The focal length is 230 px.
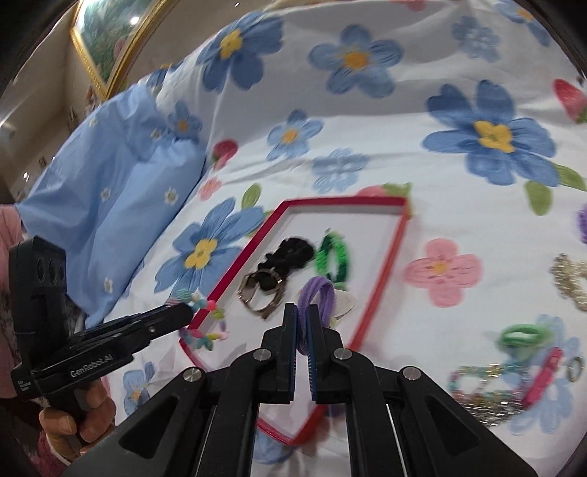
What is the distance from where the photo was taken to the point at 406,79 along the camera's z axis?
295mm

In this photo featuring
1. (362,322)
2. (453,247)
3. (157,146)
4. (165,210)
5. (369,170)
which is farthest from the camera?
(157,146)

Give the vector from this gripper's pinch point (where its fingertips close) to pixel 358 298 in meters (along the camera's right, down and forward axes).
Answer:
(0.061, 0.012, 0.095)

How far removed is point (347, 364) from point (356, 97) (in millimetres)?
461

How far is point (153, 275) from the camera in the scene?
46.0cm

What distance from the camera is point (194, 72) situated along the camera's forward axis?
43.1 centimetres

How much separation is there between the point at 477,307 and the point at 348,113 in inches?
16.41

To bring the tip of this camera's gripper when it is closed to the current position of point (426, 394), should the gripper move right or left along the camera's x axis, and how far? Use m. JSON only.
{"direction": "right", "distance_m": 0.042}

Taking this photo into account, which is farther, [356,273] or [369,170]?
[369,170]

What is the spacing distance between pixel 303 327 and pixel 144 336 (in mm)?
113

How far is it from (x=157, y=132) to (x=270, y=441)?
3.037 ft

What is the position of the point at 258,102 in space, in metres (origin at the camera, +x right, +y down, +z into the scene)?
(-0.097, -0.359, 0.451)

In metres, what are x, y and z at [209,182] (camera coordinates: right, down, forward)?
(-0.251, -0.193, 0.580)

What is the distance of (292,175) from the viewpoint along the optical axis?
43.9 centimetres

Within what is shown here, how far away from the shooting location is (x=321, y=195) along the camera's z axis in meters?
0.389

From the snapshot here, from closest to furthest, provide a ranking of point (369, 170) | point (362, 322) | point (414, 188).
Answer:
1. point (362, 322)
2. point (414, 188)
3. point (369, 170)

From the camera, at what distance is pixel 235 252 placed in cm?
36.9

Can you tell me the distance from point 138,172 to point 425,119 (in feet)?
2.723

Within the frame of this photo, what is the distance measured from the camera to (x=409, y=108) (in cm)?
33.3

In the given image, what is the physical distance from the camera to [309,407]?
16.6 cm

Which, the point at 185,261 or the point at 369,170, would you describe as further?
the point at 185,261

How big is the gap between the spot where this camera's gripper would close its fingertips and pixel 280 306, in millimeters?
140

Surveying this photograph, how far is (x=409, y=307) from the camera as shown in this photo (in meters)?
0.190

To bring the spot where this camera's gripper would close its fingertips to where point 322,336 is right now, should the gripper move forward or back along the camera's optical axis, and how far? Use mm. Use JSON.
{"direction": "back", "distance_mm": 33}

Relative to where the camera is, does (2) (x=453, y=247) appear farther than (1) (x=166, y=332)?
Yes

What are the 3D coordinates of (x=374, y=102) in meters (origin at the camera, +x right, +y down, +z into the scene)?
(0.148, -0.292, 0.355)

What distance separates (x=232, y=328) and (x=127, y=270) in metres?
0.444
